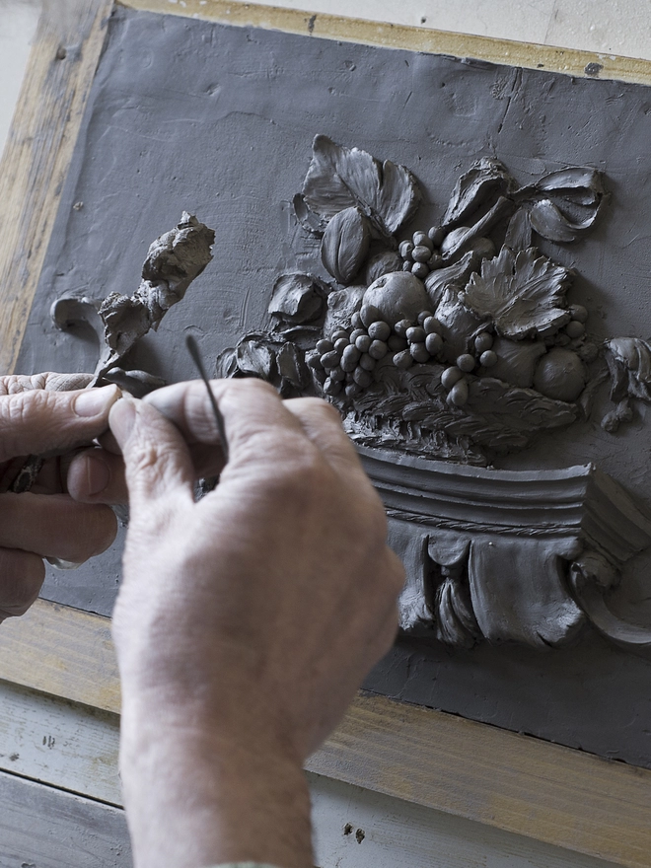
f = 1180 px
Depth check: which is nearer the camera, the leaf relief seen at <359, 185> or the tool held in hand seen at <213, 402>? The tool held in hand
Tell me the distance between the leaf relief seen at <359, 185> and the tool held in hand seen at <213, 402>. 31 cm
